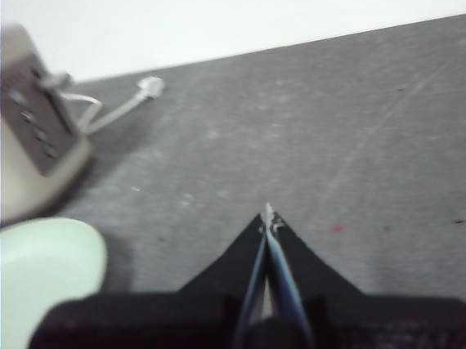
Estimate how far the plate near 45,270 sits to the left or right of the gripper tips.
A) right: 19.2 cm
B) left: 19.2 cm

B)

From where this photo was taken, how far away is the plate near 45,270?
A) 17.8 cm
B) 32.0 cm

B)

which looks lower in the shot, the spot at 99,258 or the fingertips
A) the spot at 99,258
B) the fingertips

A)

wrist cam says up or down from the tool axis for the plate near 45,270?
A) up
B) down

B)

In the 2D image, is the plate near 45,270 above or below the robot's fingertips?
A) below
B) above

A)

